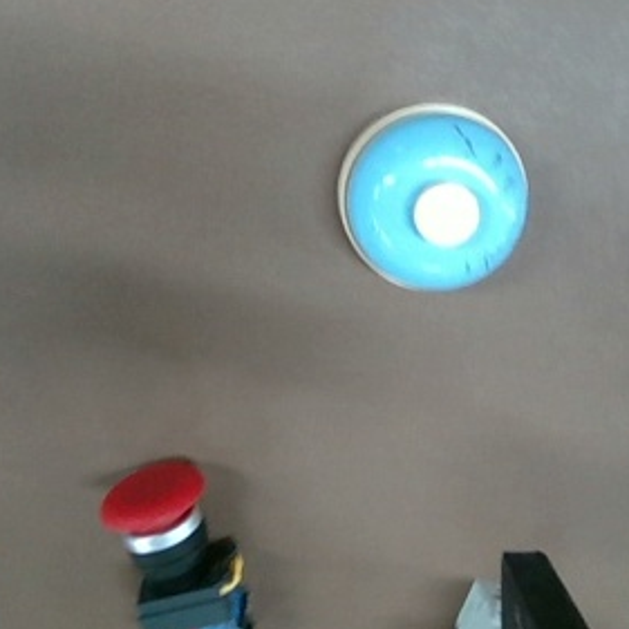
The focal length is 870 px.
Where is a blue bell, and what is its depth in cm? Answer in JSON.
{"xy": [437, 198], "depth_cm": 26.7}
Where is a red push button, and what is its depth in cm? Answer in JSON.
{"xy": [177, 576], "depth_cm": 30.9}
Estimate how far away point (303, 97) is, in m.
0.300
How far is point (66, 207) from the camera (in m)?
0.310
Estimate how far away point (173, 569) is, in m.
0.305
